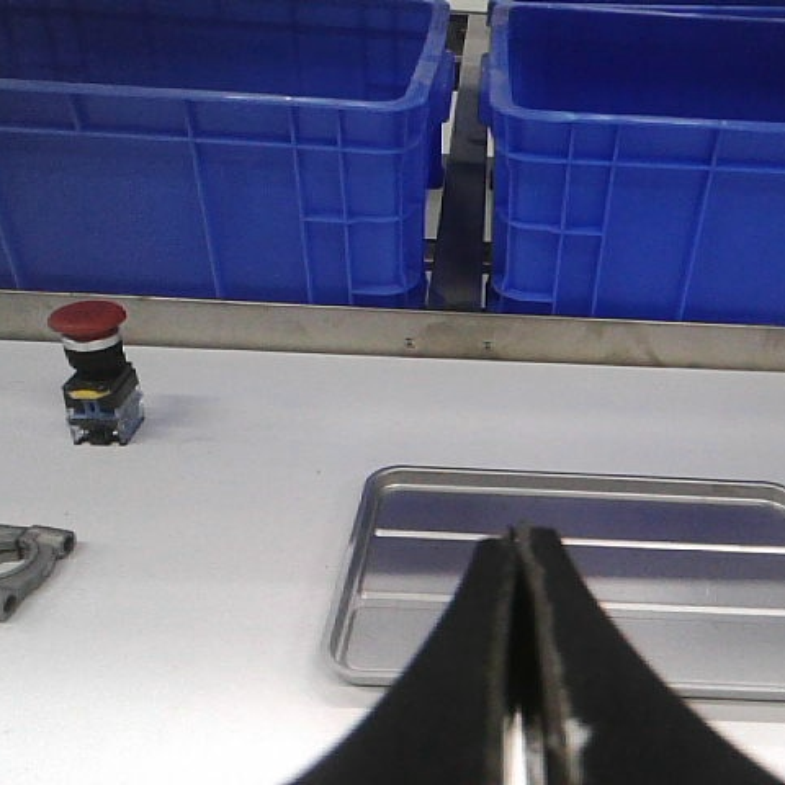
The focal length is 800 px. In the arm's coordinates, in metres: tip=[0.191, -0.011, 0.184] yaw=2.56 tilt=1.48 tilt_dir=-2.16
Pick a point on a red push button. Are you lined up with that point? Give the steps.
Red push button: pixel (89, 319)
Spot straight below the gripper: below the picture
Offset right in the picture ≈ -0.228 m
Offset up in the picture ≈ 0.317 m
Picture right, in the arm's axes = (cos(yaw), sin(yaw)) = (cos(2.56), sin(2.56)) = (-0.836, 0.549)
Picture up, in the arm's axes = (-sin(yaw), cos(yaw)) = (-0.549, -0.836)
Move = offset right * picture right + offset up * picture up = -0.228 * (-0.836, 0.549) + 0.317 * (-0.549, -0.836) = (0.017, -0.390) m
New position = tip + move = (0.191, -0.011) + (0.017, -0.390) = (0.208, -0.401) m
Distance to move = sqrt(0.017^2 + (-0.390)^2) = 0.390 m
Lined up (within 0.02 m)? 0.390 >= 0.02, so no
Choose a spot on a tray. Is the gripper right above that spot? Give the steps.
Tray: pixel (722, 579)
Spot straight below the gripper: below the picture
Offset right in the picture ≈ 0.103 m
Offset up in the picture ≈ 0.216 m
Picture right, in the arm's axes = (cos(yaw), sin(yaw)) = (cos(2.56), sin(2.56)) = (-0.836, 0.549)
Picture up, in the arm's axes = (-sin(yaw), cos(yaw)) = (-0.549, -0.836)
Move = offset right * picture right + offset up * picture up = 0.103 * (-0.836, 0.549) + 0.216 * (-0.549, -0.836) = (-0.205, -0.124) m
New position = tip + move = (0.191, -0.011) + (-0.205, -0.124) = (-0.014, -0.135) m
Distance to move = sqrt((-0.205)^2 + (-0.124)^2) = 0.240 m
Lined up (within 0.02 m)? 0.240 >= 0.02, so no
